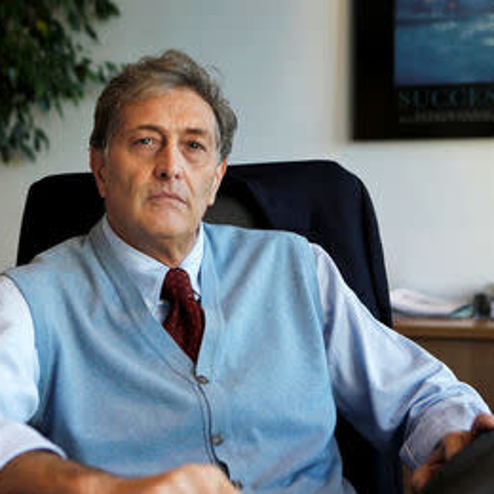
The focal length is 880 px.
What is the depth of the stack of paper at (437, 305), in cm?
243.6
